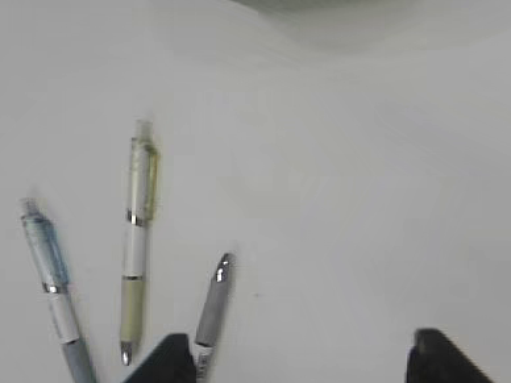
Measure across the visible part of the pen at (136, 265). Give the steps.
Physical size ~ 14.8 cm
Edges: (130, 364), (146, 121)
Size in the image = sqrt((146 - 130)**2 + (364 - 121)**2) = 244 px
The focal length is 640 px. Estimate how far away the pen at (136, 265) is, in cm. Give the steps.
Distance = focal length * physical size / size in the image = 640 * 14.8 / 244 = 38.8 cm
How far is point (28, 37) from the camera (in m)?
0.409
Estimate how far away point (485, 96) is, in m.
0.347
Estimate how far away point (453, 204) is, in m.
0.352
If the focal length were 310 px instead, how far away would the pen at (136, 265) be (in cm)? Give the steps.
Distance = focal length * physical size / size in the image = 310 * 14.8 / 244 = 18.8 cm
